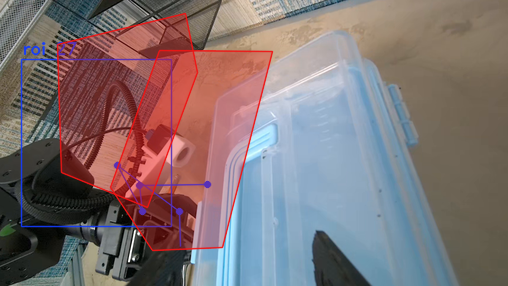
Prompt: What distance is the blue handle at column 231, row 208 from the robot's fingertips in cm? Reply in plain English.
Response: 3.3 cm from the fingertips.

